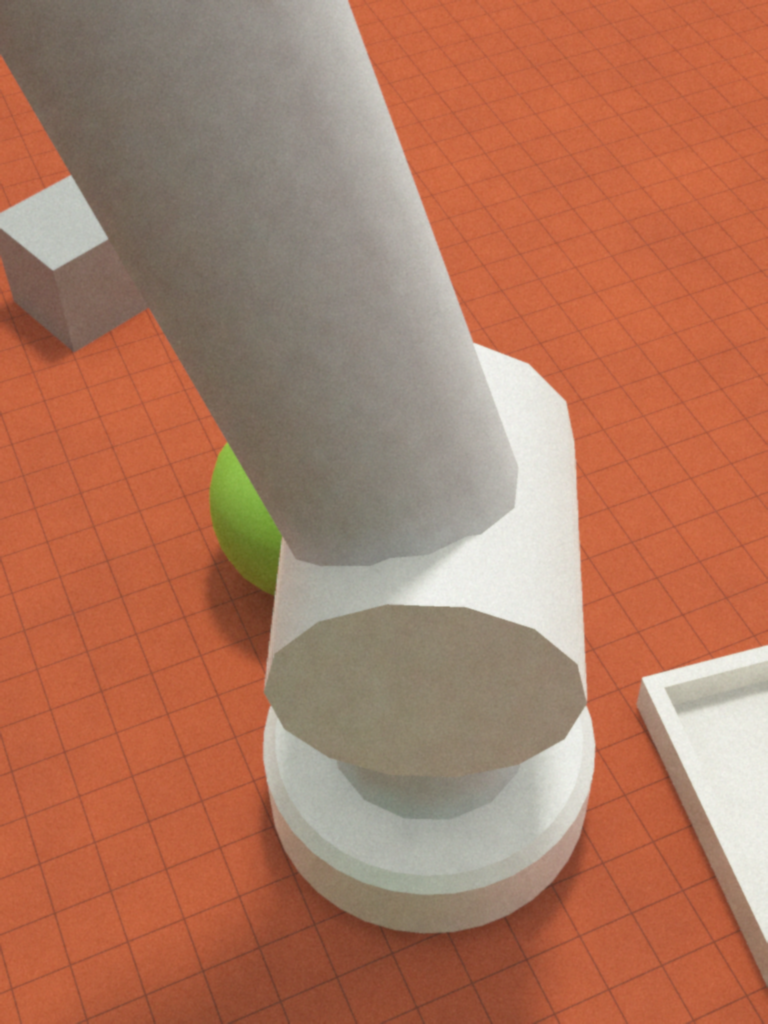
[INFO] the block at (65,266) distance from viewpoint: 571mm
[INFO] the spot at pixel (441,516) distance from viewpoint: 322mm
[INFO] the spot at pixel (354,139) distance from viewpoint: 259mm
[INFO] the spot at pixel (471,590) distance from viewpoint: 322mm
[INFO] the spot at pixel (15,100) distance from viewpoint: 719mm
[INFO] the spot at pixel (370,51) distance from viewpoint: 740mm
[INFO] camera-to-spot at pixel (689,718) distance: 480mm
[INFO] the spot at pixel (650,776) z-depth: 470mm
